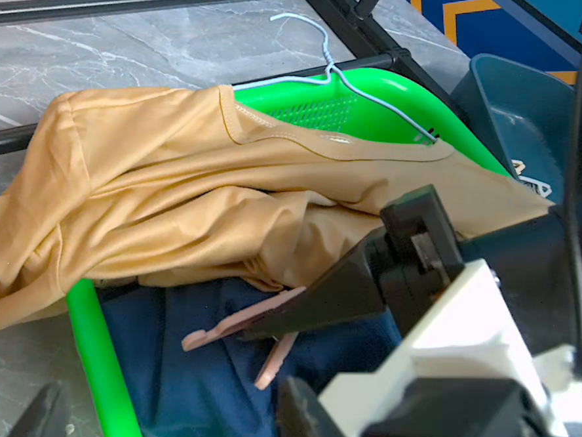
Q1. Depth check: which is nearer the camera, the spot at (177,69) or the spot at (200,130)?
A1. the spot at (200,130)

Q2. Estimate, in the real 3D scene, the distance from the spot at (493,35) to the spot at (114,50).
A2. ~635 mm

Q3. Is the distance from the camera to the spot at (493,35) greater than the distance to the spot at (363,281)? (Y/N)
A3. Y

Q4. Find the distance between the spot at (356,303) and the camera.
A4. ~189 mm

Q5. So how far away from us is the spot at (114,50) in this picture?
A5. ~445 mm

